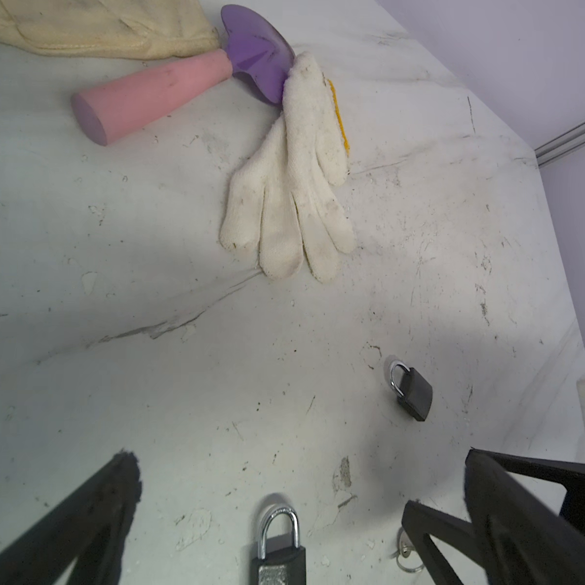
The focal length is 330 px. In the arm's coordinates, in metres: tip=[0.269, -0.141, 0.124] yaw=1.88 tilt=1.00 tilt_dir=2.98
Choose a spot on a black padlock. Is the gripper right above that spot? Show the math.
Black padlock: at (416, 393)
Spot straight below the gripper: (185, 457)
Offset right in the picture ≈ 0.181 m
Offset up in the picture ≈ 0.037 m
Picture right, in the arm's axes = (cos(yaw), sin(yaw)) = (cos(1.88), sin(1.88)) = (-0.304, 0.953)
Picture up, in the arm's axes = (-sin(yaw), cos(yaw)) = (-0.953, -0.304)
Move = offset right × picture right + offset up × picture up = 0.181 × (-0.304, 0.953) + 0.037 × (-0.953, -0.304) = (-0.090, 0.161) m
Goal = tip + move = (0.269, -0.141) + (-0.090, 0.161) = (0.179, 0.020) m
Distance to move = √((-0.090)² + 0.161²) = 0.184 m
Lined up (within 0.02 m)? 0.184 ≥ 0.02, so no
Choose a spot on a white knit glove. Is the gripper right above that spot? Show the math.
White knit glove: at (282, 210)
Spot straight below the gripper: (185, 457)
Offset right in the picture ≈ 0.045 m
Offset up in the picture ≈ 0.151 m
Picture right, in the arm's axes = (cos(yaw), sin(yaw)) = (cos(1.88), sin(1.88)) = (-0.304, 0.953)
Picture up, in the arm's axes = (-sin(yaw), cos(yaw)) = (-0.953, -0.304)
Move = offset right × picture right + offset up × picture up = 0.045 × (-0.304, 0.953) + 0.151 × (-0.953, -0.304) = (-0.158, -0.003) m
Goal = tip + move = (0.269, -0.141) + (-0.158, -0.003) = (0.111, -0.144) m
Distance to move = √((-0.158)² + (-0.003)²) = 0.158 m
Lined up (within 0.02 m)? 0.158 ≥ 0.02, so no
